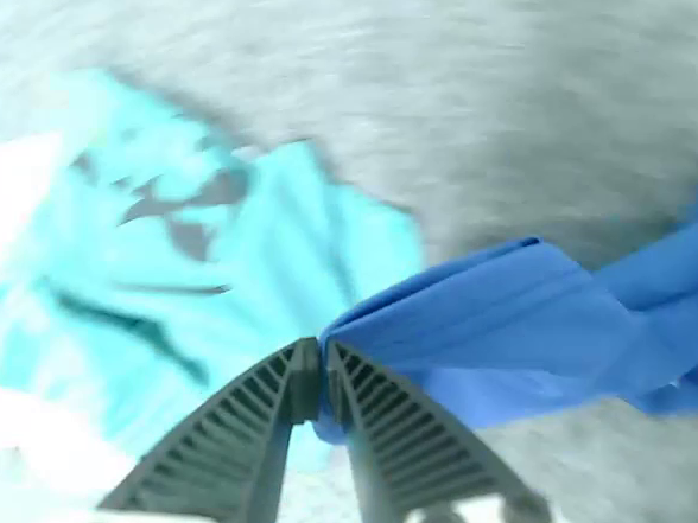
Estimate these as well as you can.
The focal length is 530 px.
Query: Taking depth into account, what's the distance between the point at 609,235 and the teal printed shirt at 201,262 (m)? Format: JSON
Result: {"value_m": 0.196}
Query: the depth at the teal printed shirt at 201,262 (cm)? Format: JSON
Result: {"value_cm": 26.1}
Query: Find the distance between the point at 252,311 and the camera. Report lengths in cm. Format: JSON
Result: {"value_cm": 25.7}
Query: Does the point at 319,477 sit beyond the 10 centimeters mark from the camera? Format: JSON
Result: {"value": true}
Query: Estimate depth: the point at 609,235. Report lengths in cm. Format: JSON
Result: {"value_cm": 25.4}
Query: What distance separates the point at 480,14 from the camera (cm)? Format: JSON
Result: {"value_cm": 26.5}
